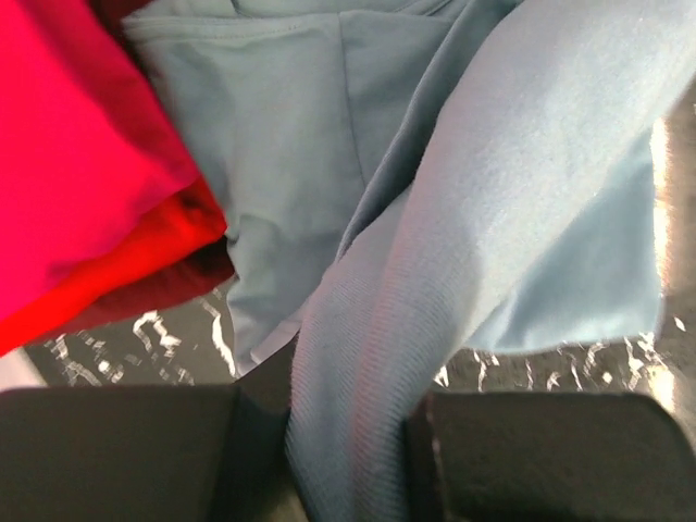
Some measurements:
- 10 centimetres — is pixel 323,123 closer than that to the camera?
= No
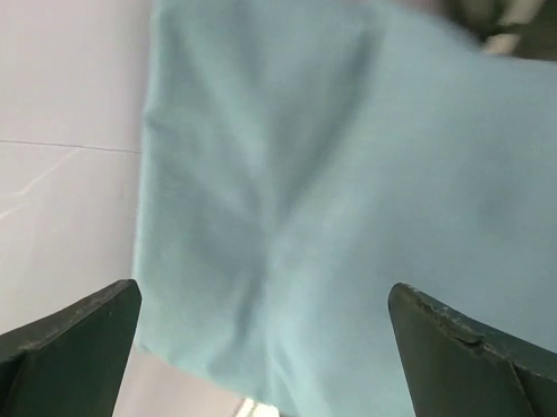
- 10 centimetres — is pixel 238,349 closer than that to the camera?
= No
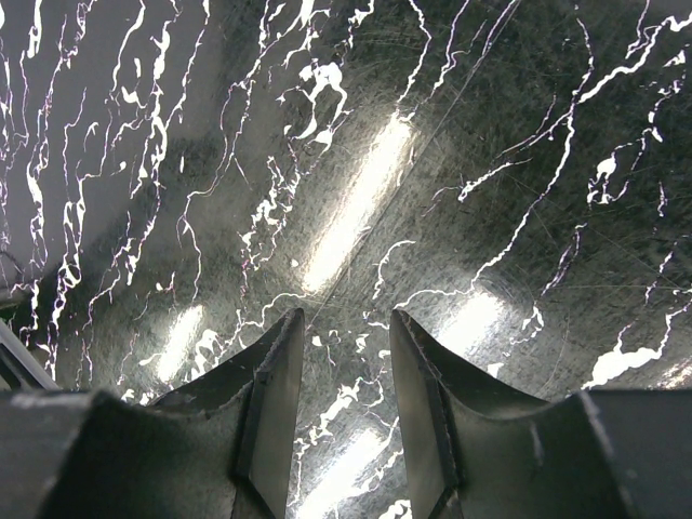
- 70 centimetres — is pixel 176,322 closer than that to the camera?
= Yes
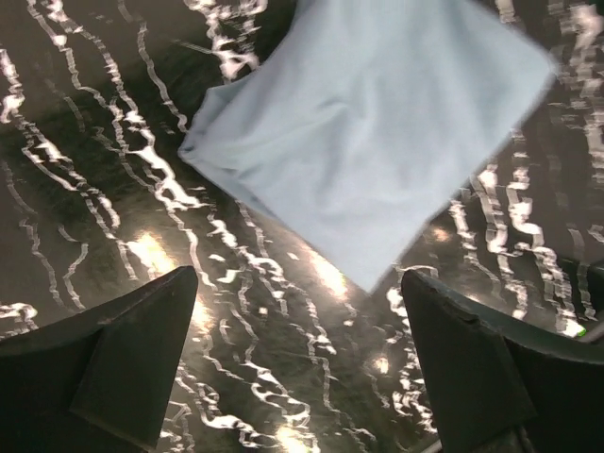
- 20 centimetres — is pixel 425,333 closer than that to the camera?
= Yes
